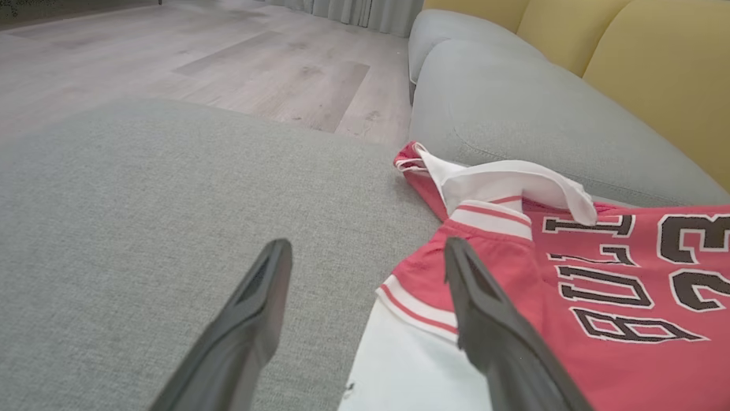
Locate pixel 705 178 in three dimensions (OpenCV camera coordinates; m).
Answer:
(0.622, -0.050, 0.681)

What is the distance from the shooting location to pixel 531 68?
1.115m

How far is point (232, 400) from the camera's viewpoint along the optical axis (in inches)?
2.56

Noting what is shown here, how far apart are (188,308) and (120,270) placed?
4.9 cm

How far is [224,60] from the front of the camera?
5.928 ft

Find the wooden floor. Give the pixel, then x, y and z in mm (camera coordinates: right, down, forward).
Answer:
(97, 67), at (-1001, -517, 1425)

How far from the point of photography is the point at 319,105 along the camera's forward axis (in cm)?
157.5

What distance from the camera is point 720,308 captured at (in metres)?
0.234

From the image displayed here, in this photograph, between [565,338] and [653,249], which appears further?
[653,249]

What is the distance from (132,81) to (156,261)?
1.451 meters

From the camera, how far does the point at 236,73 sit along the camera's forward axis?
1.671 m

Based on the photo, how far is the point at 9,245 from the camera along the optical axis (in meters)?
0.214

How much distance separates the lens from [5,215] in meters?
0.234

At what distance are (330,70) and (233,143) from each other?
70.14 inches

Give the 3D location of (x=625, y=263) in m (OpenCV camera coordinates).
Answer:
(0.187, 0.042, 0.271)

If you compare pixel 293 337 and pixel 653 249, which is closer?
pixel 293 337

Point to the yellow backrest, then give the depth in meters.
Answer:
(728, 75), 0.810 meters

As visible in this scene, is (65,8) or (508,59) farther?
(65,8)

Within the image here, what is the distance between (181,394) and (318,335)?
0.471 feet
